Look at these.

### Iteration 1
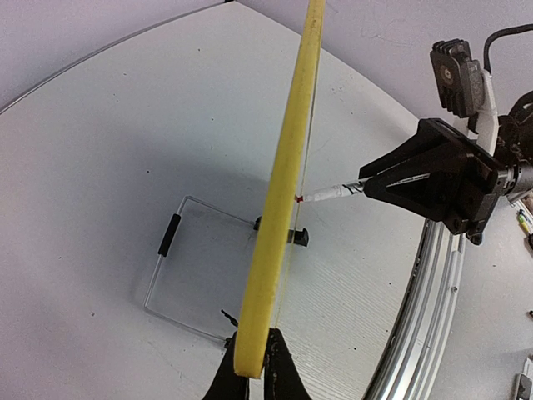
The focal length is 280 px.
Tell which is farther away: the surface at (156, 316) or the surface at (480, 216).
the surface at (156, 316)
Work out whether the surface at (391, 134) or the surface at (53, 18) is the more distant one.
the surface at (391, 134)
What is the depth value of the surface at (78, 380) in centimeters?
21.9 cm
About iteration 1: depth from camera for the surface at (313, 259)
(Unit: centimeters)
37.5 cm

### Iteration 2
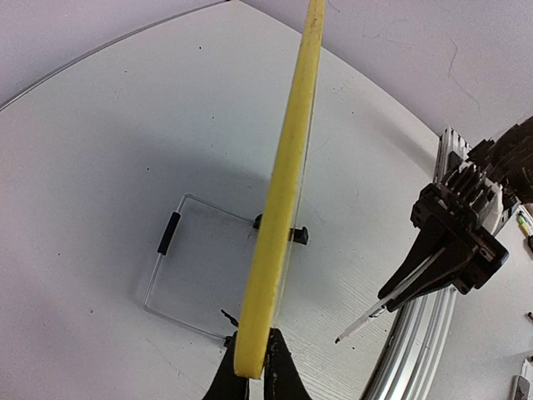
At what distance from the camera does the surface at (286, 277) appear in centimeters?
35.1 cm
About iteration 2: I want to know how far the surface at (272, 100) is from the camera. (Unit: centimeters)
50.8 cm
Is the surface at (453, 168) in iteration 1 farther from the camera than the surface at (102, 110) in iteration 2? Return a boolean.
false

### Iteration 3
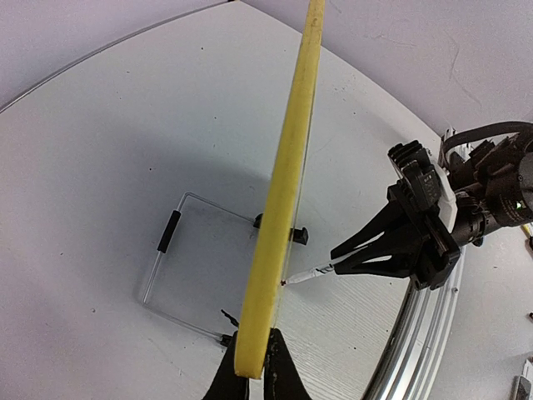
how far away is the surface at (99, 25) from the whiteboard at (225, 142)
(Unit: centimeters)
38.1 cm
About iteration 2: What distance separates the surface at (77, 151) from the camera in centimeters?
34.7 cm
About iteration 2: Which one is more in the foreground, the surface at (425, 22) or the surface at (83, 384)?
the surface at (83, 384)
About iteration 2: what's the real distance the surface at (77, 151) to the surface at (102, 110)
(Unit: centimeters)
8.5 cm
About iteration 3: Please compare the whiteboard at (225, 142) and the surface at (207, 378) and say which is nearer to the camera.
the surface at (207, 378)
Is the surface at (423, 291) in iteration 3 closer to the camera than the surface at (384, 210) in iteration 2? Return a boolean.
true
